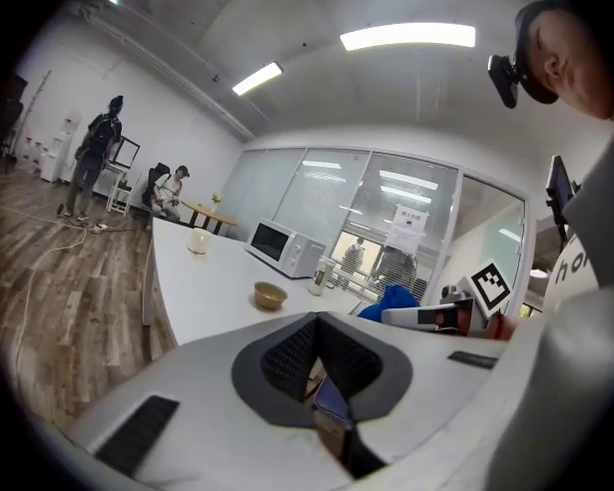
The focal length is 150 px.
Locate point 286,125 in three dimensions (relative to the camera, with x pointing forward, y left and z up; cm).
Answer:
(278.9, 48.6, 269.4)

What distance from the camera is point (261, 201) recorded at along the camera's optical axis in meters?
2.50

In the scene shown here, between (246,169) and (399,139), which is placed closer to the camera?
(399,139)

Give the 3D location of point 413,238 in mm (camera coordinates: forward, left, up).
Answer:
(1344, -1094, 68)

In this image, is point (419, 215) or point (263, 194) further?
point (263, 194)

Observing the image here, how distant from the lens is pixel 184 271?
39.8 cm

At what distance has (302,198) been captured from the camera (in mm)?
2095

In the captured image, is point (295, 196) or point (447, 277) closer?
point (447, 277)

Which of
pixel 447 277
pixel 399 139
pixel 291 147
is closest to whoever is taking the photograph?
pixel 447 277

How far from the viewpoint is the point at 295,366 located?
7.7 cm

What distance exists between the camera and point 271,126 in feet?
10.07

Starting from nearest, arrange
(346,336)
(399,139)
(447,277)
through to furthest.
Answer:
(346,336) < (447,277) < (399,139)

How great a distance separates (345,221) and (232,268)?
4.679 ft

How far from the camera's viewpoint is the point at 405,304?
0.19 metres

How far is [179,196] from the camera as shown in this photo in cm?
261.5

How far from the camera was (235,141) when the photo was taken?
3218mm

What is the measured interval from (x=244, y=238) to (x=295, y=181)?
4.235ft

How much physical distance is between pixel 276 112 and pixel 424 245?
13.121ft

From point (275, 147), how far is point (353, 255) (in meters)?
2.71

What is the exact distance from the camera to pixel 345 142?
1954mm

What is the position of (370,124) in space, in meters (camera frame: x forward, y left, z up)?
(1.823, -0.990, 1.886)

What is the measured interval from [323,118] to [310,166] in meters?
1.22

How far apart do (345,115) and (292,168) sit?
140.0 cm
